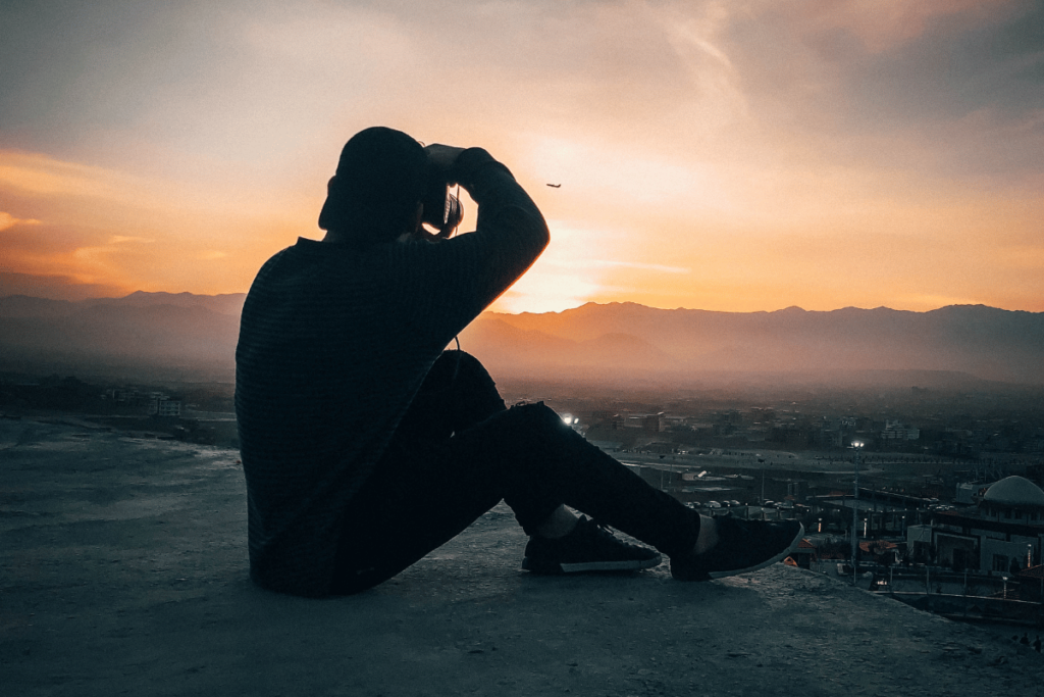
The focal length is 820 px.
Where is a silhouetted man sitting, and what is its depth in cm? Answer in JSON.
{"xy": [420, 403], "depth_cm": 174.6}
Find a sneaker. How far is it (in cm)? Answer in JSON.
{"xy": [585, 552], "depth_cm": 184.1}
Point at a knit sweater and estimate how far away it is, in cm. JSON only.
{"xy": [355, 364], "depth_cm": 152.6}
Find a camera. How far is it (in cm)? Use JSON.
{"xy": [440, 205], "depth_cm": 183.6}
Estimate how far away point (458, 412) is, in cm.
182.6
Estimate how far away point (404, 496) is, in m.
1.639
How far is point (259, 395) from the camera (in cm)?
155.7
